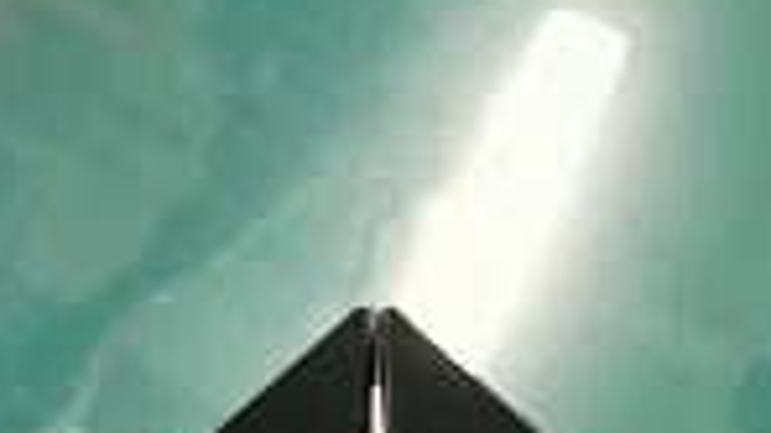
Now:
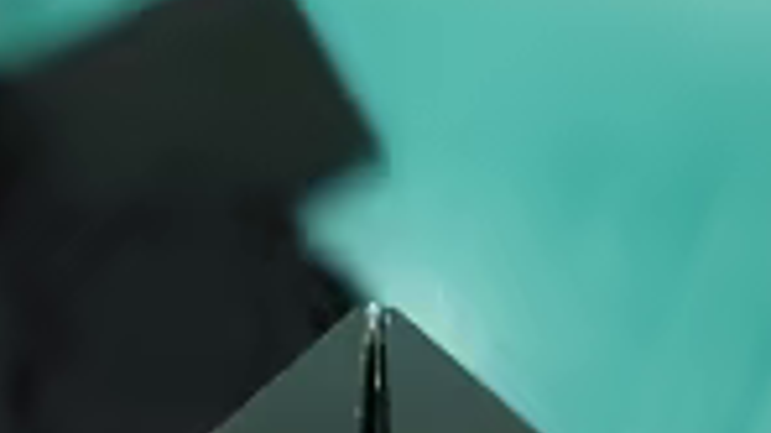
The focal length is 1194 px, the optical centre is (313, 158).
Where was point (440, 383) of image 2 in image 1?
on the gripper
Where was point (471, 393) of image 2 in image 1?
on the gripper
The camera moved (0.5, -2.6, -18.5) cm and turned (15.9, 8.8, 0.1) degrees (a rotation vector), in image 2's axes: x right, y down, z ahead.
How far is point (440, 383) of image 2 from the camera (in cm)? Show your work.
Same point in image 1: it moves with the camera, so can't triangulate
Estimated depth: about 13.8 cm
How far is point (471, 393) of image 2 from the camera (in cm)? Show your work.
Same point in image 1: it moves with the camera, so can't triangulate
Estimated depth: about 13.1 cm
